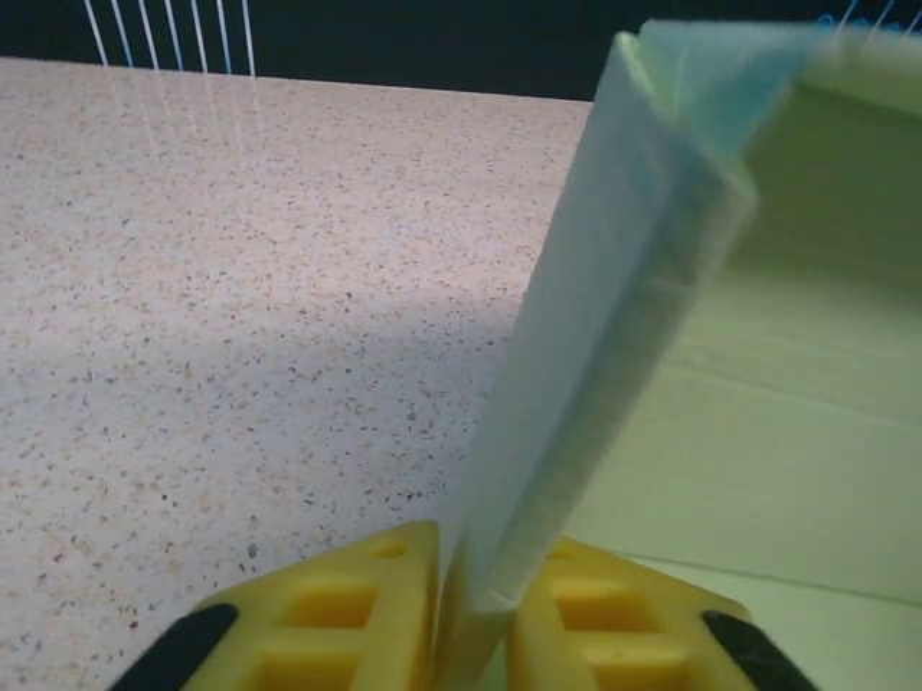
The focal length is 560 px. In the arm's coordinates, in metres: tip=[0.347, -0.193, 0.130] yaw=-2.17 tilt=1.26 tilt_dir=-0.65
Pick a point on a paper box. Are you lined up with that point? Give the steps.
Paper box: pixel (607, 317)
Going straight down, the gripper lands at: (468, 550)
Gap right in the image ≈ 0.002 m
Gap up in the image ≈ -0.006 m, after correcting for the viewing angle (in raw pixels, the point is above the landing spot)
Image right, in the arm's axes = (cos(yaw), sin(yaw)) = (cos(-2.17), sin(-2.17)) = (-0.564, -0.826)
Image up, in the arm's axes = (-sin(yaw), cos(yaw)) = (0.826, -0.564)
Move = gap right × image right + gap up × image up = 0.002 × (-0.564, -0.826) + (-0.006) × (0.826, -0.564) = (-0.006, 0.002) m
Target = tip + move = (0.347, -0.193) + (-0.006, 0.002) = (0.341, -0.191) m
Length of the move = √((-0.006)² + 0.002²) = 0.006 m
Lined up (within 0.02 m)? 0.006 < 0.02, so yes
